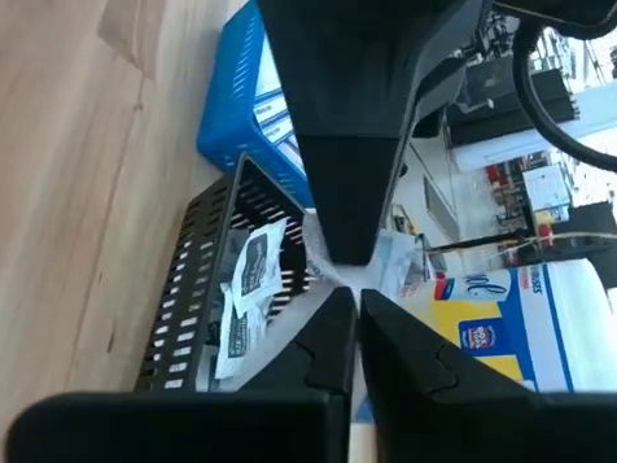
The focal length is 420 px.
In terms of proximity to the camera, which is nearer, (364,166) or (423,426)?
(423,426)

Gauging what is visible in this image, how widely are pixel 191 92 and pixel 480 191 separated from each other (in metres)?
4.189

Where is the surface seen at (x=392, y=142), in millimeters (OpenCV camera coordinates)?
(20, -21, 99)

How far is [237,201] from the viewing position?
0.260 metres

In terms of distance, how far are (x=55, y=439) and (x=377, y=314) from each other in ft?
0.206

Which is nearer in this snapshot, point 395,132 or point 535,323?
point 395,132

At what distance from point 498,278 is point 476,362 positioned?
248 mm

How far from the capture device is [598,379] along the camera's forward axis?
0.233 m

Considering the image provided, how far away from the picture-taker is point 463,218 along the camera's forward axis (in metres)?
4.039

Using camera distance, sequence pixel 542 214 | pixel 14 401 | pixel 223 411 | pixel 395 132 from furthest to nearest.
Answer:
pixel 542 214 → pixel 14 401 → pixel 395 132 → pixel 223 411

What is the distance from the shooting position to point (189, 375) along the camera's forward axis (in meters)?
0.170

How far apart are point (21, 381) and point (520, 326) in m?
0.261

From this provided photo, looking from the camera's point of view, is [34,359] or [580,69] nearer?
[34,359]

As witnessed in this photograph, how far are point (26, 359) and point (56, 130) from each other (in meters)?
0.103

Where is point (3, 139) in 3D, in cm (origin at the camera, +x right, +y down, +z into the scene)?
(-12.8, -3.9, 17.9)

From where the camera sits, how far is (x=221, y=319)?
22.8 cm

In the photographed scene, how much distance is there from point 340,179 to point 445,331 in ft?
0.683

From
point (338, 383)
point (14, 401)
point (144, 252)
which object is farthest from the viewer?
point (144, 252)

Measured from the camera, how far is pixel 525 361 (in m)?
0.251

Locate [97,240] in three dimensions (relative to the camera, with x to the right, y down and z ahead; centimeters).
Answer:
(-10.1, 0.4, 20.4)

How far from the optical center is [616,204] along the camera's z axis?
342.0 cm

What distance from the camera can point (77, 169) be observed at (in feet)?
0.669

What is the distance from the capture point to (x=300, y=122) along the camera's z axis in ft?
0.337
